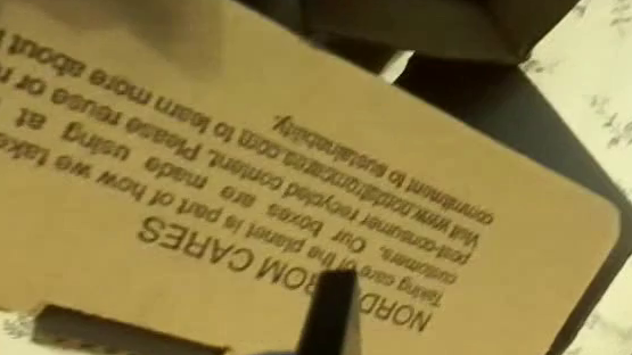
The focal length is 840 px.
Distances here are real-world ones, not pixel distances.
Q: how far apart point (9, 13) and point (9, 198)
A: ~4.6 cm
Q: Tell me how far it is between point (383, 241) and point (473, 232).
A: ~3.0 cm
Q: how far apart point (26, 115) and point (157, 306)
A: ~6.6 cm
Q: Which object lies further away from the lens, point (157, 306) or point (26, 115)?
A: Point (157, 306)
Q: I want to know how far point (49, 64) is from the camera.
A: ~20.1 cm
